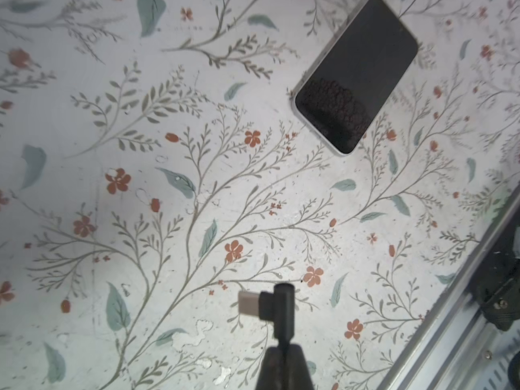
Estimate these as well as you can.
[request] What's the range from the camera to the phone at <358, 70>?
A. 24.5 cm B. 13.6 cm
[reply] A
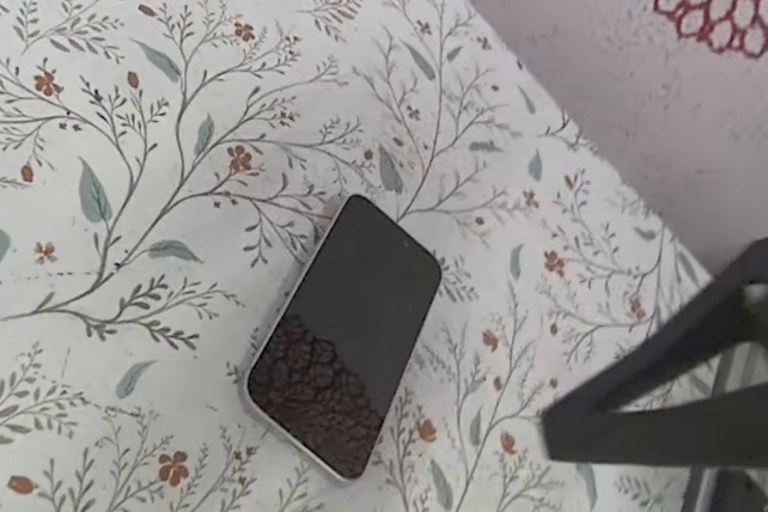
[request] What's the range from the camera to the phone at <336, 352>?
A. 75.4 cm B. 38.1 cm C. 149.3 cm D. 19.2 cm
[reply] B
